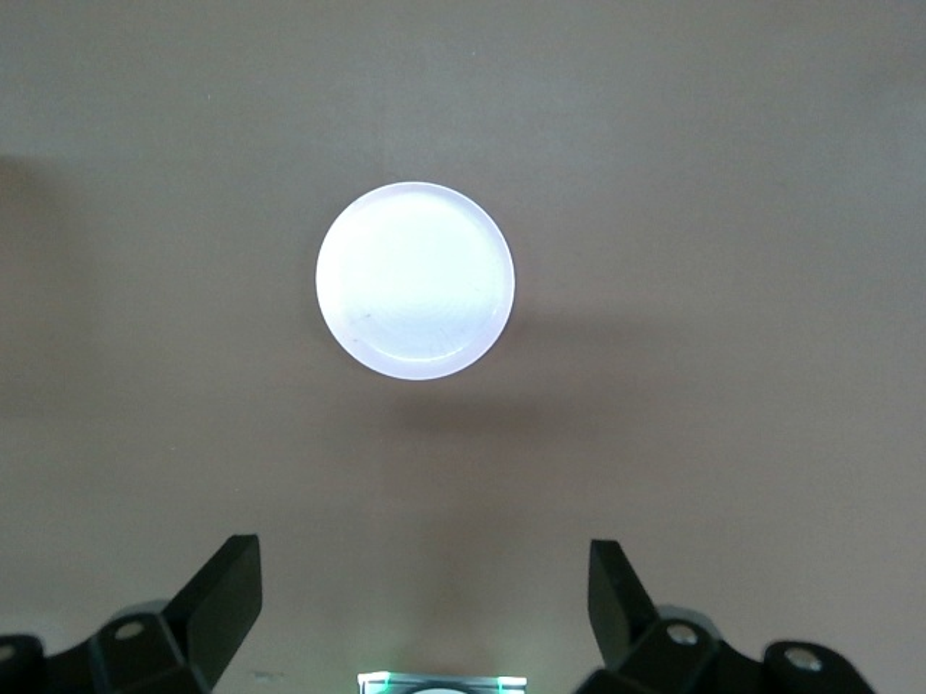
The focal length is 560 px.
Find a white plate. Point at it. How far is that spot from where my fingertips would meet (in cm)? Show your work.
Where the fingertips would meet: at (429, 553), depth ≈ 16.4 cm
White plate: at (415, 271), depth ≈ 53.7 cm
Forward = object depth - fingertip depth = 53.7 - 16.4 = 37.3 cm
Right of the fingertips ≈ -3.8 cm
Down from the fingertips ≈ -13.5 cm
Straight-line distance = √(forward² + right² + down²) = √(37.3² + (-3.8)² + (-13.5)²) = 39.8 cm
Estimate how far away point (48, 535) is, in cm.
61.0
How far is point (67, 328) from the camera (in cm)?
55.6
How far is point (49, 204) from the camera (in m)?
0.527
